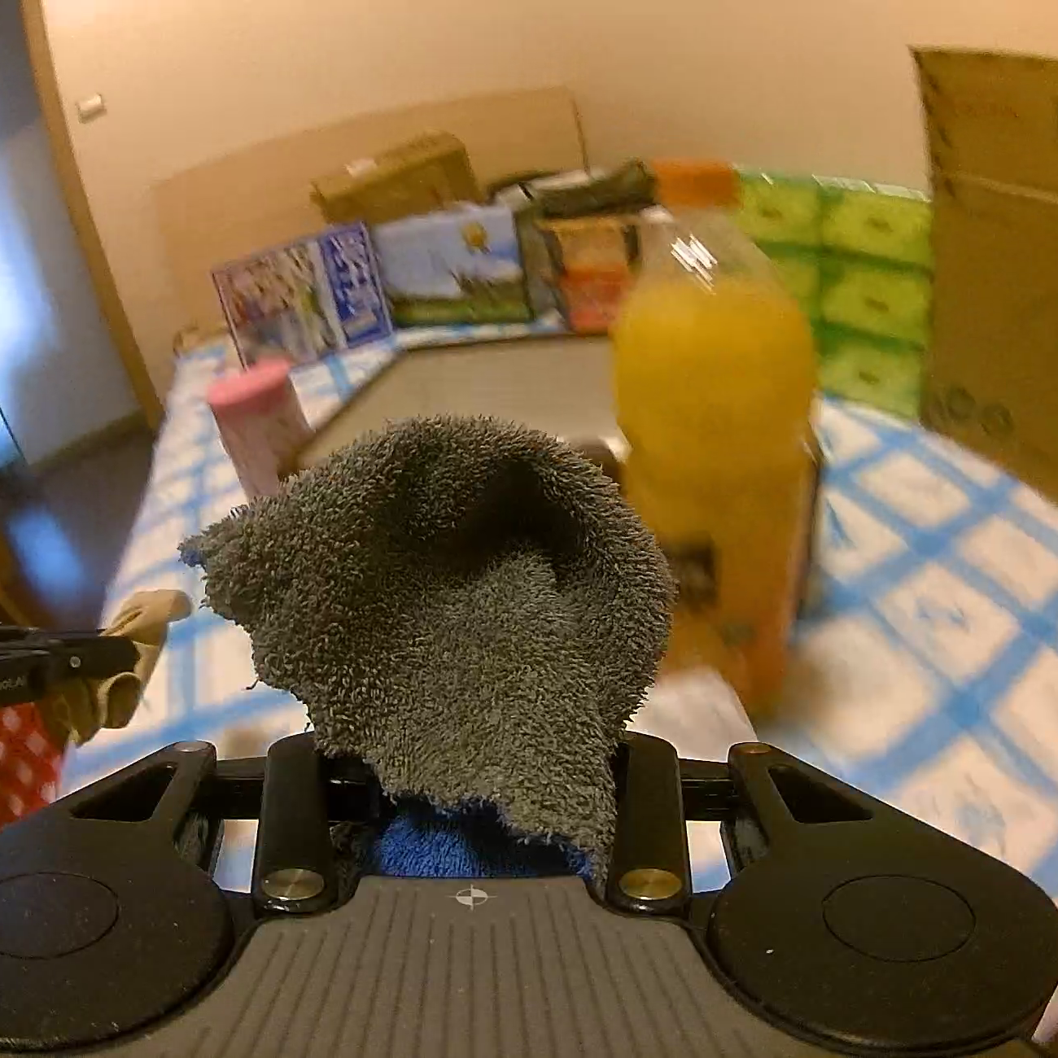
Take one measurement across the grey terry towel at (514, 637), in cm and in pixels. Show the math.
Real size ≈ 5.7 cm
Edge pixels: (323, 752), (659, 551)
Size in pixels = √((659 − 323)² + (752 − 551)²) = 392 px
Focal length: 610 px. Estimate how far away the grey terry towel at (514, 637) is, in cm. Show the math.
Depth = focal length × real size ÷ size in pixels = 610 × 5.7 ÷ 392 = 8.9 cm
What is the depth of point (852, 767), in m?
0.258
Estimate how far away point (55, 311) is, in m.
2.201
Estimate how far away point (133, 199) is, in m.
1.336
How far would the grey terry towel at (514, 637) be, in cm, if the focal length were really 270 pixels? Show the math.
Depth = focal length × real size ÷ size in pixels = 270 × 5.7 ÷ 392 = 3.9 cm
